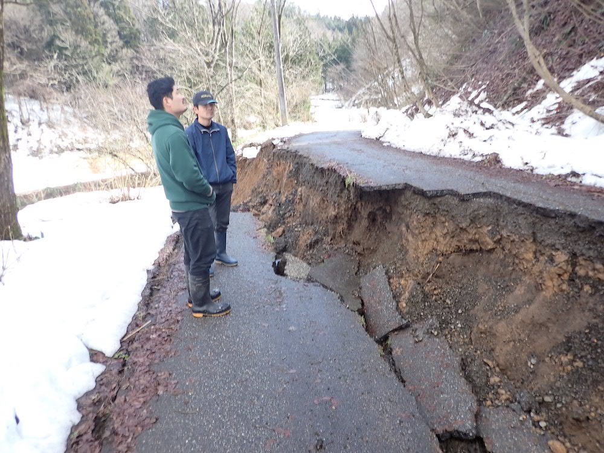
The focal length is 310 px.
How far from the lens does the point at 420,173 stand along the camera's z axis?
4.20m

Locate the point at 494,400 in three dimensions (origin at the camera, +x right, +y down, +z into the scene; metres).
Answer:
(1.48, 1.34, 2.39)

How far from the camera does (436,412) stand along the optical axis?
234cm

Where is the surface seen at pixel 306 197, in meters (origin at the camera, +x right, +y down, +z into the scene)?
(0.08, -0.52, 5.52)

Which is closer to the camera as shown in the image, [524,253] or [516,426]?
[516,426]

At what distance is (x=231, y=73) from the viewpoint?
13594 millimetres

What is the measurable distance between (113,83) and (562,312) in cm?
2612

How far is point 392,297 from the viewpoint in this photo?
3.52 metres

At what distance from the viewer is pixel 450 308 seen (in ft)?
10.0

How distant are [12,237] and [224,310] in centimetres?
428

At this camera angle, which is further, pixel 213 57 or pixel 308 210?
pixel 213 57

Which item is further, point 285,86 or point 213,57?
point 285,86

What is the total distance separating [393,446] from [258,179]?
261 inches

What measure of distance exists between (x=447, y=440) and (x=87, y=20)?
35.9m

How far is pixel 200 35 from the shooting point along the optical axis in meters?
13.6

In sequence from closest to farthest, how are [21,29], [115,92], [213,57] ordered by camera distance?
[213,57]
[115,92]
[21,29]

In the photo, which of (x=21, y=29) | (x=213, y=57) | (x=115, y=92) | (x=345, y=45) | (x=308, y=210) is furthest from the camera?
(x=345, y=45)

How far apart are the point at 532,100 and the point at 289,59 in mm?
17416

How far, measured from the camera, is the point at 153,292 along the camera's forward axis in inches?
153

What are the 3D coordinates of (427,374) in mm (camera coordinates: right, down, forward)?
(1067, 1256, 2639)

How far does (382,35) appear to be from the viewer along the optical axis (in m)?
13.8

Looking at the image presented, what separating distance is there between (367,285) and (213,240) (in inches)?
76.3

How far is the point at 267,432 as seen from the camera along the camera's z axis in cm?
217
